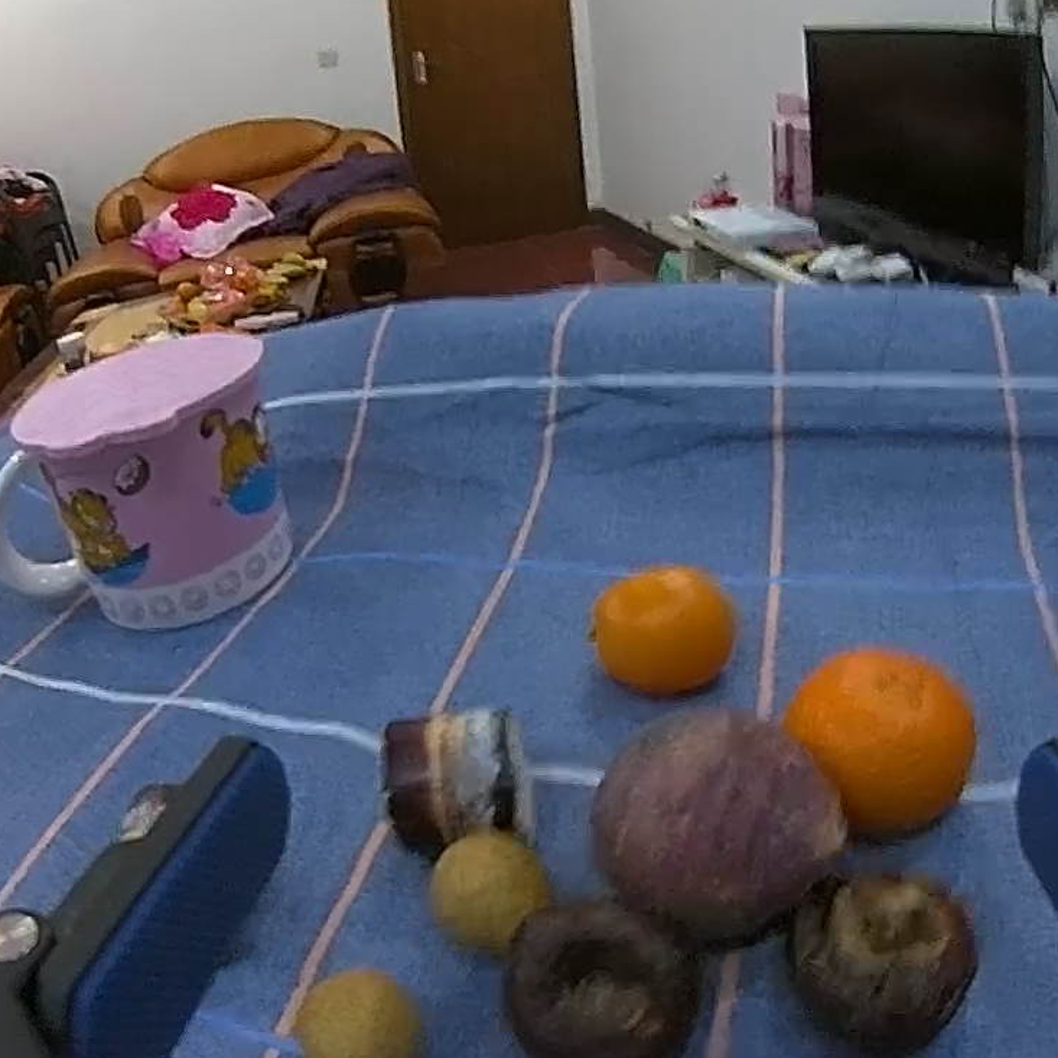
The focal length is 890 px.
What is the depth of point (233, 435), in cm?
28.2
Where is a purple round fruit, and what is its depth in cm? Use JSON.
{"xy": [716, 826], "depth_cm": 15.5}
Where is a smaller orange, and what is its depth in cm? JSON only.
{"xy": [661, 628], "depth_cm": 23.8}
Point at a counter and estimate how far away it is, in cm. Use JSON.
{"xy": [962, 433], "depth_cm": 31.9}
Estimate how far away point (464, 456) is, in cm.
35.8
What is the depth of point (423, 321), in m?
0.389
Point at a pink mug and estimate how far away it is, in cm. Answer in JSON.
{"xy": [156, 505], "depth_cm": 26.6}
